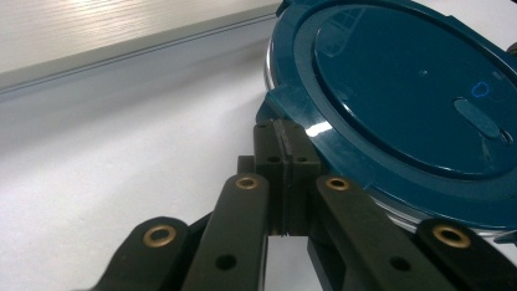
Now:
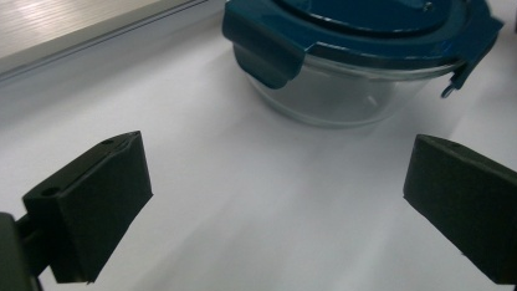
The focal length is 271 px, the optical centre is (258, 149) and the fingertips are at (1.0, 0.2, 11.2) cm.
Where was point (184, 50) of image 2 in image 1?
[207, 88]
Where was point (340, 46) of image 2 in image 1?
[400, 197]
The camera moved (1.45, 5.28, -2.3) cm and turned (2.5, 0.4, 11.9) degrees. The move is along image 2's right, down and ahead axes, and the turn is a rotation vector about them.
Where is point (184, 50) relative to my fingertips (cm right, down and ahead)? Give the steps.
In image 1: (207, 88)
Lens distortion: small
Corrected for the turn = (207, 88) rotated by (-2.5, -0.4, -11.9) degrees = (195, 112)
Shift in y = 112 − 50 = 62 px
Pixels from centre = 112 − 149 = -37 px
Depth = (focal length × move down − pixels from centre × move ahead) ÷ shift = (271 × 5.28 − (-37) × (-2.3)) ÷ 62 = (1430.88 − 85.1) ÷ 62 = 1345.78 ÷ 62 = 21.7 cm
Right of the camera = (x − centre x) × depth ÷ focal length = (184 − 258) × 21.7 ÷ 271 = -5.9 cm
Down from the camera = (y − centre y) × depth ÷ focal length = (50 − 149) × 21.7 ÷ 271 = -7.9 cm
From the fingertips = (right, down, depth) − fingertips = (-5.9, -7.9, 21.7) − (1.0, 0.2, 11.2) = (-6.9, -8.1, 10.5) cm
Is that point where the fingertips would close? no
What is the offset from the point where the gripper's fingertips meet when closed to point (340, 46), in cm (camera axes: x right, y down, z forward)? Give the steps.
In image 1: (400, 197)
Lens distortion: small
Corrected for the turn = (400, 197) rotated by (-2.5, -0.4, -11.9) degrees = (407, 179)
Shift in y = 179 − 46 = 133 px
Pixels from centre = 179 − 149 = 30 px
Depth = (focal length × move down − pixels from centre × move ahead) ÷ shift = (271 × 5.28 − 30 × (-2.3)) ÷ 133 = (1430.88 − (-69)) ÷ 133 = 1499.88 ÷ 133 = 11.3 cm
Right of the camera = (x − centre x) × depth ÷ focal length = (340 − 258) × 11.3 ÷ 271 = 3.4 cm
Down from the camera = (y − centre y) × depth ÷ focal length = (46 − 149) × 11.3 ÷ 271 = -4.3 cm
From the fingertips = (right, down, depth) − fingertips = (3.4, -4.3, 11.3) − (1.0, 0.2, 11.2) = (2.4, -4.5, 0.1) cm
Is that point where the fingertips would close? no
